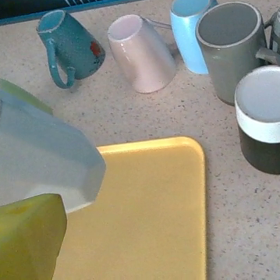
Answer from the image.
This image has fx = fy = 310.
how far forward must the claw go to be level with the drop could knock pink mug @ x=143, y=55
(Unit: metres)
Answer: 0.333 metres forward.
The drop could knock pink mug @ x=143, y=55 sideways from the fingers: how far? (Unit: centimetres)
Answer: 6.0 centimetres left, more or less.
